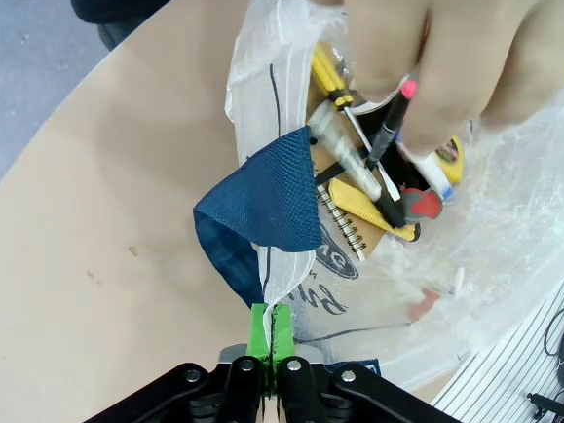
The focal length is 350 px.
The range from the camera to pixel [315, 395] is 85 mm.
The range from the camera to pixel [139, 419] is 73 mm.
The depth of pixel [119, 366] is 348 mm.
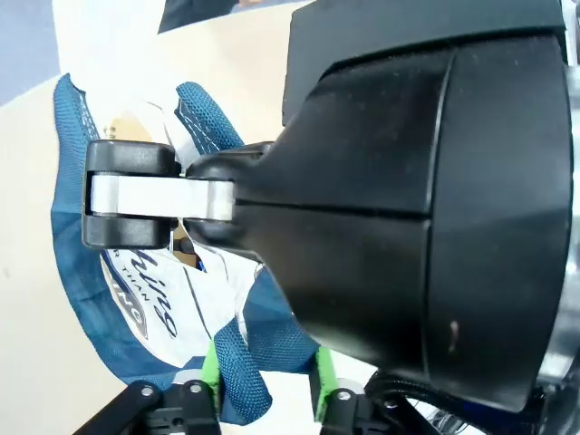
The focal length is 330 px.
The range from the camera to pixel [104, 153] is 73 mm.
The range from the camera to pixel [87, 197] is 74 mm.
The depth of pixel [115, 241] is 75 mm.
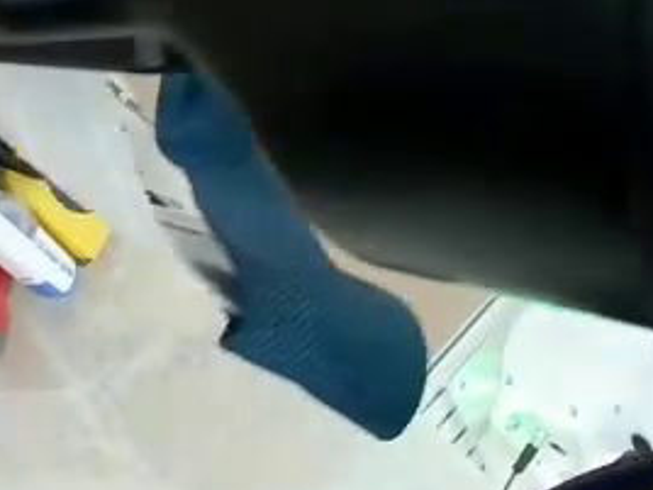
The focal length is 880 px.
The range from the camera to pixel [478, 371] is 802 mm.
The range from the camera to pixel [30, 454] is 408 mm.
The depth of pixel [554, 20] is 46 mm.
